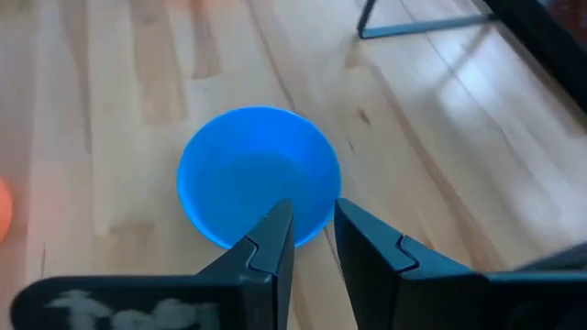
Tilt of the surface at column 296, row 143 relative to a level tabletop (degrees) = 69
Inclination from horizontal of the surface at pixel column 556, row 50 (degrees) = 66
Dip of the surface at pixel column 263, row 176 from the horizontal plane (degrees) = 2
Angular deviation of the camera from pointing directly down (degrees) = 28
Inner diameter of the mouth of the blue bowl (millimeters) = 111
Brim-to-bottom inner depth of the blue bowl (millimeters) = 44
